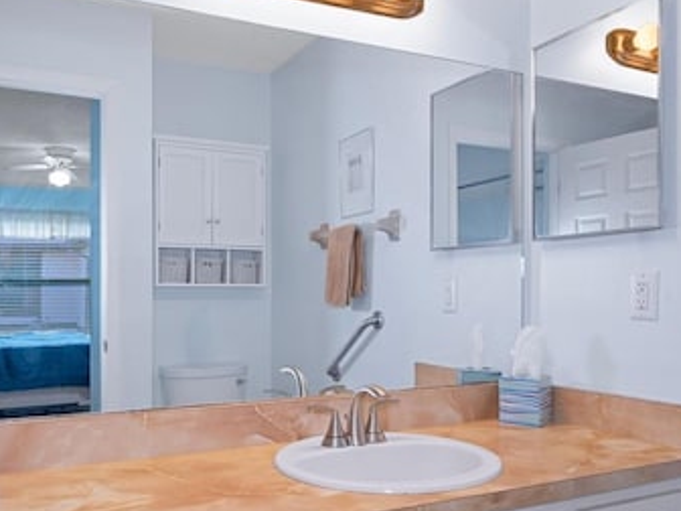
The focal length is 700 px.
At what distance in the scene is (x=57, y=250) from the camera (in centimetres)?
140

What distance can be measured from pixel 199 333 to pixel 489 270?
878mm

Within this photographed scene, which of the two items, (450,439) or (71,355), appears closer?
(71,355)

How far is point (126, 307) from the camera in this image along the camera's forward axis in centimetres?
147

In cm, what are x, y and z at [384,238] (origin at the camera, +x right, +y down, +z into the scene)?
(11, -4, 184)

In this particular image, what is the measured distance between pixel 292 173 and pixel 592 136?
2.60 feet

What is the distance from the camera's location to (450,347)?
6.41ft

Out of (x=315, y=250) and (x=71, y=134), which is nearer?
(x=71, y=134)

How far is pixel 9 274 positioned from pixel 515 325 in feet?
4.41

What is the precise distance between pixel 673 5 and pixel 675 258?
59cm

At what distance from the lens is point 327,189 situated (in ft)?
5.72

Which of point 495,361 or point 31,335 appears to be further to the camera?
point 495,361

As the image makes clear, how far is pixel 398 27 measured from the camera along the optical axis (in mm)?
1867

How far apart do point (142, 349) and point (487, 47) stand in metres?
1.26

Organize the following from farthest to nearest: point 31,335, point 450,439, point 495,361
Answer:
point 495,361 → point 450,439 → point 31,335

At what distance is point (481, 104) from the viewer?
6.61ft

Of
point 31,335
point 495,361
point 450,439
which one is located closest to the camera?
point 31,335

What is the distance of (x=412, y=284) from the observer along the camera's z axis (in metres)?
1.89

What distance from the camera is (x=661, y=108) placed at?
170cm

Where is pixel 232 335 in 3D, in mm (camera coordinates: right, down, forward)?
(-252, 188, 1603)

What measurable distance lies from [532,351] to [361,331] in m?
0.45

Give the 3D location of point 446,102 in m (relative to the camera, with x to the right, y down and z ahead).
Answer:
(0.29, -0.41, 1.96)

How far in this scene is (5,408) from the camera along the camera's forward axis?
1.33 meters
